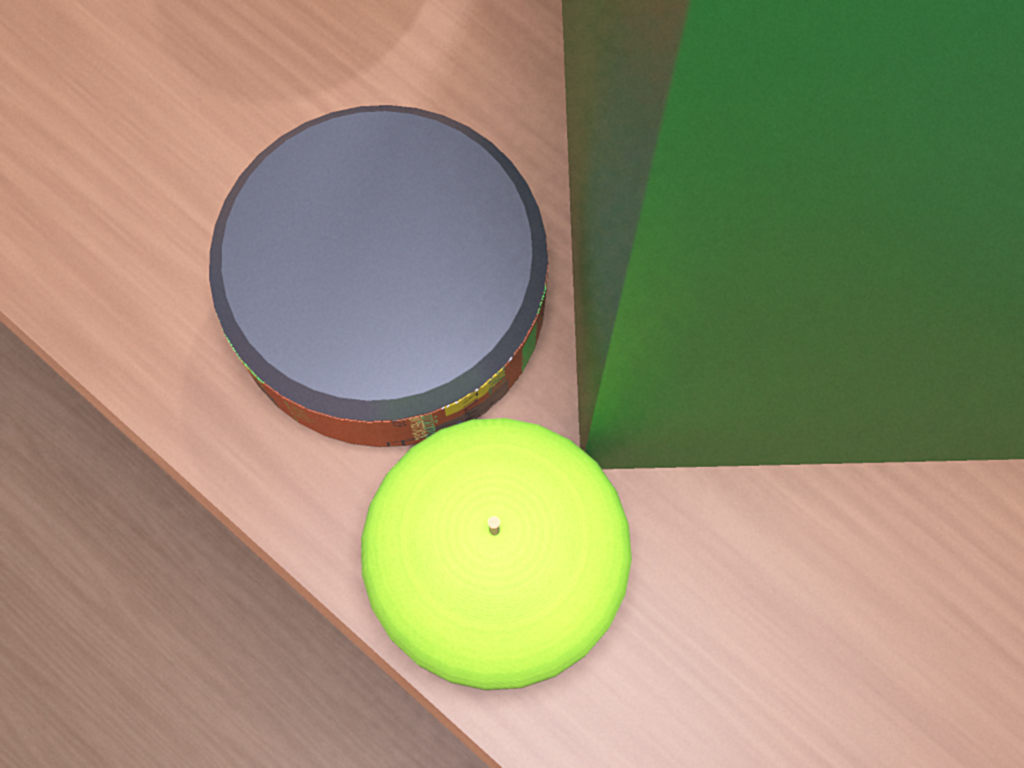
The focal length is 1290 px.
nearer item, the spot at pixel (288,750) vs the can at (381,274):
The can at (381,274).
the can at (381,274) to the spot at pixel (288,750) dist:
0.66 m.
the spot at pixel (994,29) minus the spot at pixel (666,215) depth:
-0.04 m.
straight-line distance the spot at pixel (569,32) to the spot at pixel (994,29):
0.22 m.
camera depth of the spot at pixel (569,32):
0.34 m.
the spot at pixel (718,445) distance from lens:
0.32 m.
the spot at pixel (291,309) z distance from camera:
0.31 m.
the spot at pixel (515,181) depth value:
0.33 m.
